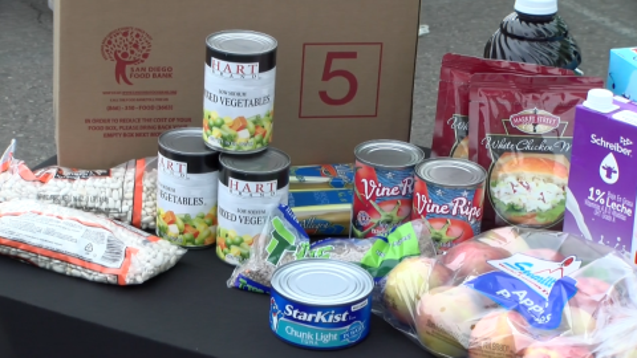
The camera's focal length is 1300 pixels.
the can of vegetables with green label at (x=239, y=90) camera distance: 1.3 m
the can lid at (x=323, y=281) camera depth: 1.3 m
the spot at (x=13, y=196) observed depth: 1.4 m
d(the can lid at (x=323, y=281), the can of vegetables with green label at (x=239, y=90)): 0.2 m
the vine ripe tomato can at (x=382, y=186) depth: 1.4 m
